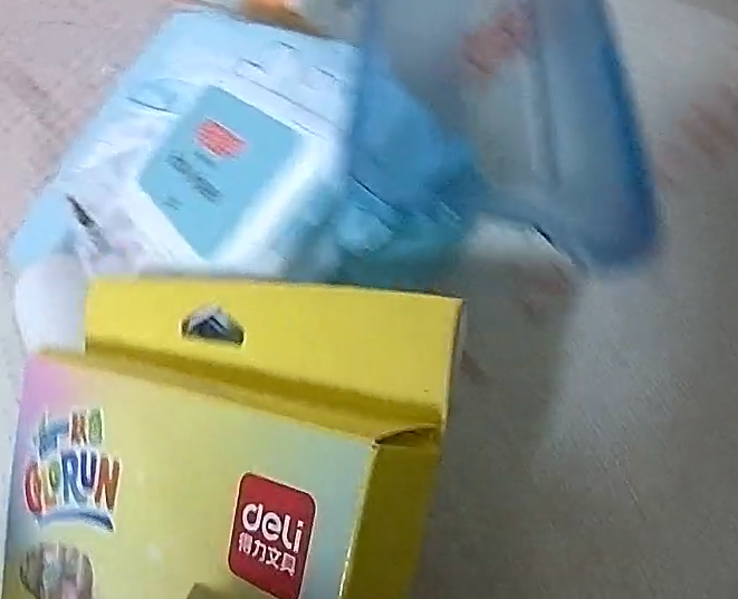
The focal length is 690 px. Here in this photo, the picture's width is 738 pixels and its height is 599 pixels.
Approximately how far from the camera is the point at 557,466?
153 millimetres

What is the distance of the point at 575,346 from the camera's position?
16.6cm

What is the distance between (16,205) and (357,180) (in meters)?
0.284

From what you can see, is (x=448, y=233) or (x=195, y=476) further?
(x=448, y=233)

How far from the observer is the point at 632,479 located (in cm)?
14.2

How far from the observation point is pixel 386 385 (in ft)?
0.425

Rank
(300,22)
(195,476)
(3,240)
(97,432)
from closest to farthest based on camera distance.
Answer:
(195,476)
(97,432)
(300,22)
(3,240)

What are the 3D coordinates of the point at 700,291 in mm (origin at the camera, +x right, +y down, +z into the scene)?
(81, -5, 155)

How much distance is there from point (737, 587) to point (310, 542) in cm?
8.8

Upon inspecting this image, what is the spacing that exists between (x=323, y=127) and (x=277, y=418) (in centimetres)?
10.1

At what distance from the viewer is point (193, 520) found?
12.9 cm

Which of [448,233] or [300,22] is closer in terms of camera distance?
[448,233]

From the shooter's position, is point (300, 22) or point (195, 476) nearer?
point (195, 476)

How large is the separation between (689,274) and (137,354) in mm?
144

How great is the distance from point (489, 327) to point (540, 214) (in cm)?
3.6

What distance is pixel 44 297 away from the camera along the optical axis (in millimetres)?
252

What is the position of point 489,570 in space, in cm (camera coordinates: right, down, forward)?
(2.9, 6.1, 14.9)

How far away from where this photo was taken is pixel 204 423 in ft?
0.436

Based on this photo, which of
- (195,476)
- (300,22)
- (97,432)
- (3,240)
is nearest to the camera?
(195,476)

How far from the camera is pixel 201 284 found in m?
0.169

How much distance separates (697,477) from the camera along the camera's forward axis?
134mm

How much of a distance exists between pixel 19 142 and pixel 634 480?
0.362m

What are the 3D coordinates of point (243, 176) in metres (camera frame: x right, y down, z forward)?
(-0.036, -0.038, 0.203)
